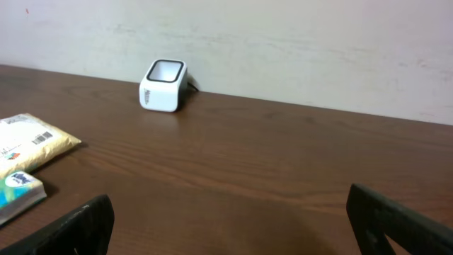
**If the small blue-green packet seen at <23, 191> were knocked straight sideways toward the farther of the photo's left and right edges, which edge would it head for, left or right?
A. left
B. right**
B

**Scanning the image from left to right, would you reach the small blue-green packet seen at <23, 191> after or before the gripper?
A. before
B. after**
A

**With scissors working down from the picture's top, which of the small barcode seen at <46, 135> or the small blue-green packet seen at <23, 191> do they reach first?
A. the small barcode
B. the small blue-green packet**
A

